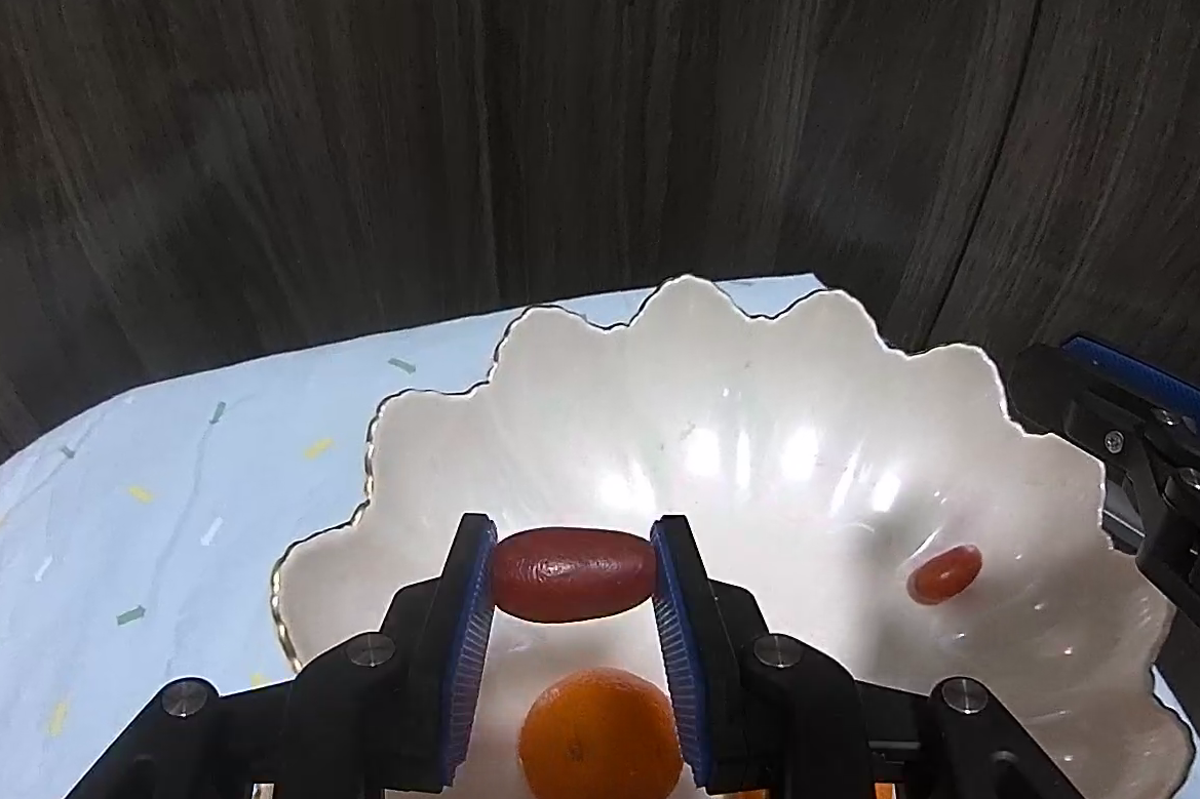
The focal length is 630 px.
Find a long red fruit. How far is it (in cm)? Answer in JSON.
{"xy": [569, 588], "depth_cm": 10.7}
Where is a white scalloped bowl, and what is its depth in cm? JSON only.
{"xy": [743, 394], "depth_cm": 24.9}
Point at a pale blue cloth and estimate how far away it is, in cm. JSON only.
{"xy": [118, 516], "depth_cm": 23.2}
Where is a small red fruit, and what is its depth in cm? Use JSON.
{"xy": [943, 574], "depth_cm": 20.2}
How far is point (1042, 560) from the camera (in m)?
0.185
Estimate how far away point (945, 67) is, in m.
0.261
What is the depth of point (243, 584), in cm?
21.8
